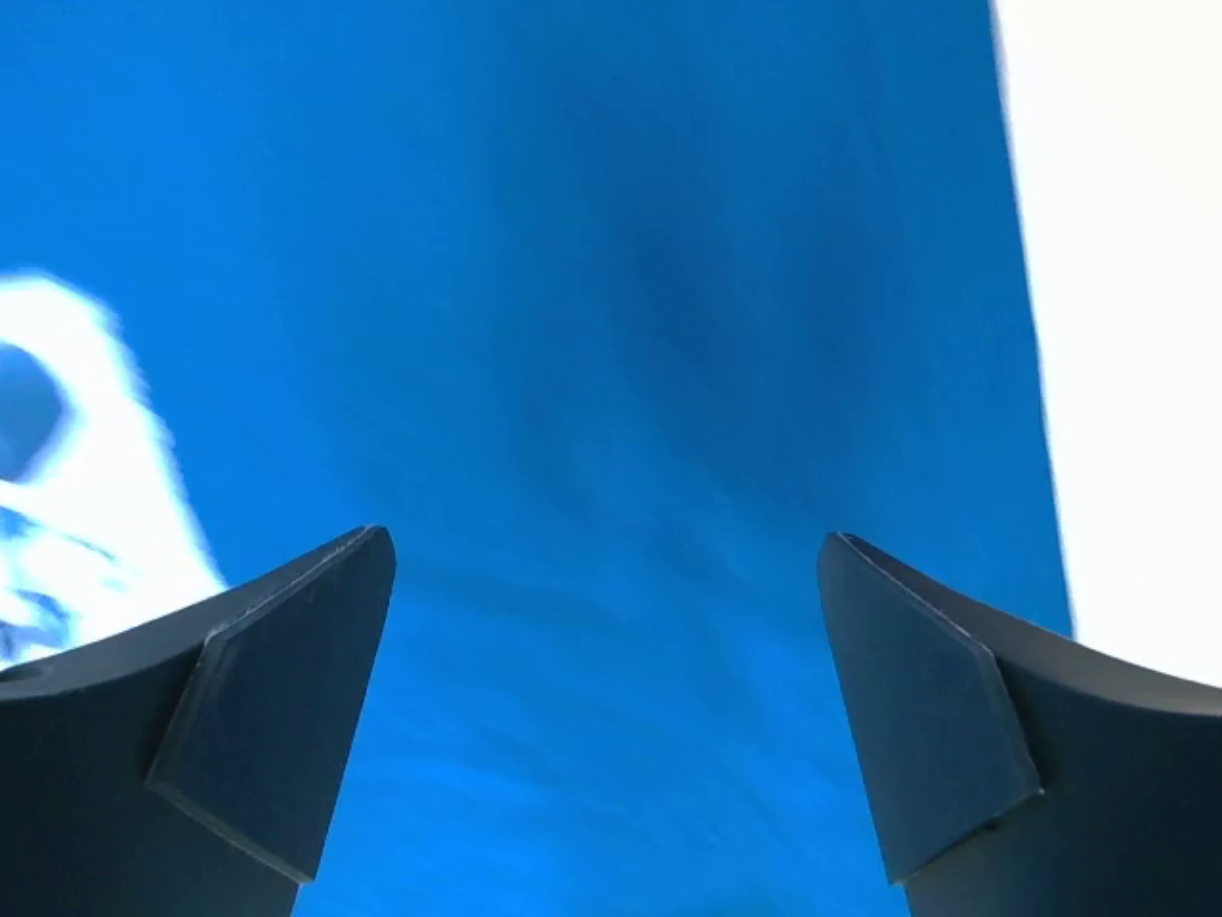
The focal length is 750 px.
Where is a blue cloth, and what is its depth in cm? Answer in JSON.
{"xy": [617, 300], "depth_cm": 19.0}
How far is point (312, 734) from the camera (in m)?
0.112
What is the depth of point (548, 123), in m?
0.181
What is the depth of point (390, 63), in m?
0.187
